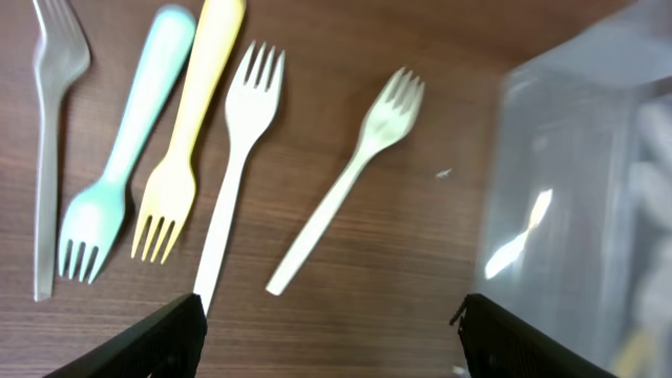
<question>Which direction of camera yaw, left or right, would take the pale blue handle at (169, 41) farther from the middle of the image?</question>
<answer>right</answer>
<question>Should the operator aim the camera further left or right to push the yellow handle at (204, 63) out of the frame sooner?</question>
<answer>right</answer>
